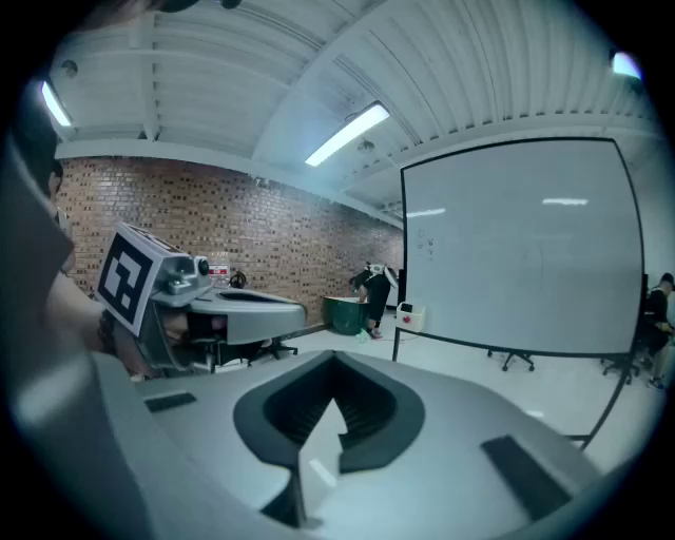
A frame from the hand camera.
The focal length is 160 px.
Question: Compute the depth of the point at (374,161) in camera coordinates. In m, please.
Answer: Roughly 2.47m.

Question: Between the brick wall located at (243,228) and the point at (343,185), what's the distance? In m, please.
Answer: Roughly 2.13m.

